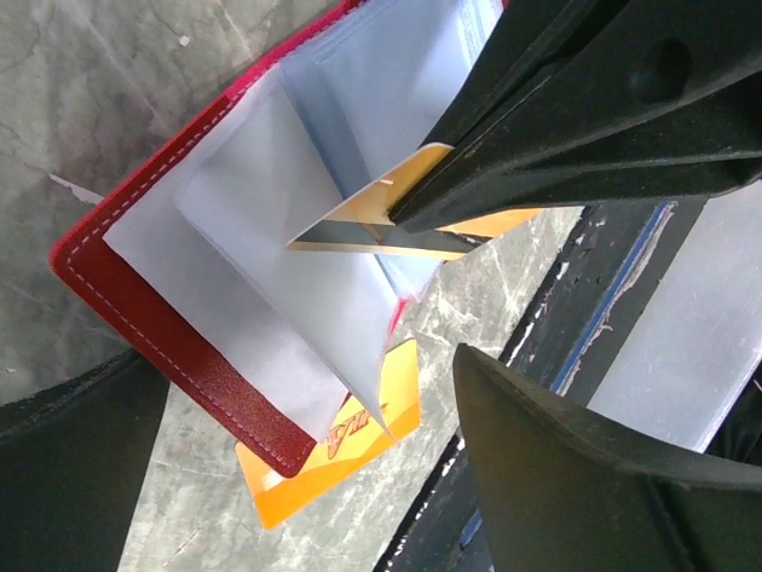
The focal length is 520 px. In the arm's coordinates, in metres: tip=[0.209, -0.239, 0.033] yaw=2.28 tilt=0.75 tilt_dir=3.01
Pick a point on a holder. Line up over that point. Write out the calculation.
Holder: pixel (225, 390)
Going straight down, the gripper lands at: (303, 349)
Offset right in the picture ≈ -0.025 m
Offset up in the picture ≈ -0.004 m
Picture right, in the arm's axes = (cos(yaw), sin(yaw)) = (cos(2.28), sin(2.28)) = (-0.651, 0.759)
Picture up, in the arm's axes = (-sin(yaw), cos(yaw)) = (-0.759, -0.651)
Move = offset right * picture right + offset up * picture up = -0.025 * (-0.651, 0.759) + (-0.004) * (-0.759, -0.651) = (0.019, -0.016) m
New position = tip + move = (0.209, -0.239) + (0.019, -0.016) = (0.228, -0.255) m
Distance to move = sqrt(0.019^2 + (-0.016)^2) = 0.025 m
Lined up before the move (within 0.02 m)? 0.025 >= 0.02, so no
